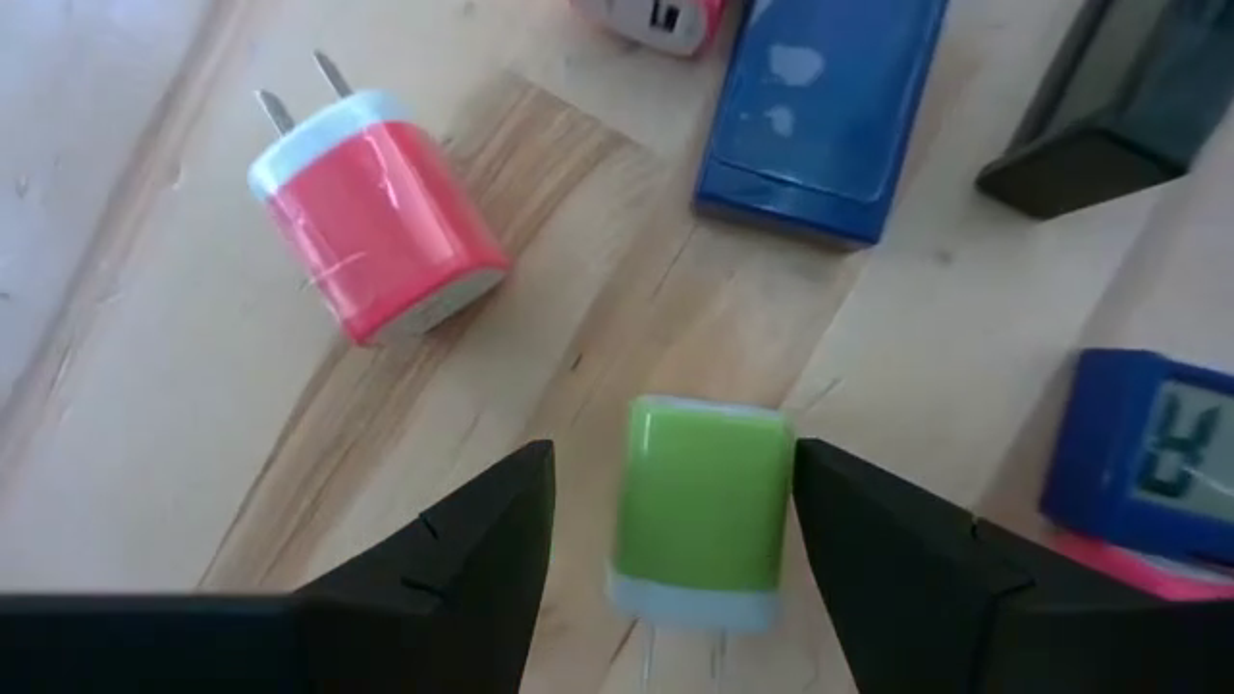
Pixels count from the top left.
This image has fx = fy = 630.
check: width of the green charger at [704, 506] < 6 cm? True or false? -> true
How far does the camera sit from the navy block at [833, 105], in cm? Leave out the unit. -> 10.4
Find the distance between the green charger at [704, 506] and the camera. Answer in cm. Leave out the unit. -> 9.6
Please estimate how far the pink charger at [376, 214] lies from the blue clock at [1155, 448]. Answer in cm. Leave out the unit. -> 13.8
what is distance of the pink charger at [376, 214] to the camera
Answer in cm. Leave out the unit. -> 9.7
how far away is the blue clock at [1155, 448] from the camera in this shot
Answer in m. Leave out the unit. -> 0.108
